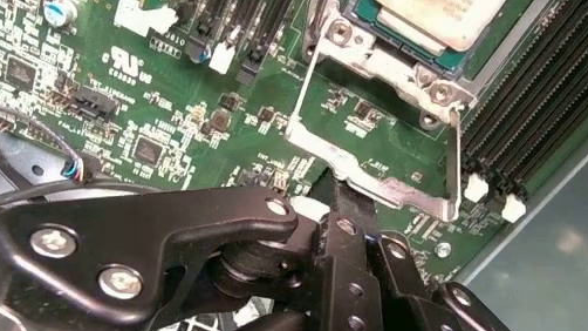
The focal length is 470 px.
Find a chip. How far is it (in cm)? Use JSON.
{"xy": [19, 72], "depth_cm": 19.0}
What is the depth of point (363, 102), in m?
0.19
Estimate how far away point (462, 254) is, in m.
0.23
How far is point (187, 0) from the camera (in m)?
0.17
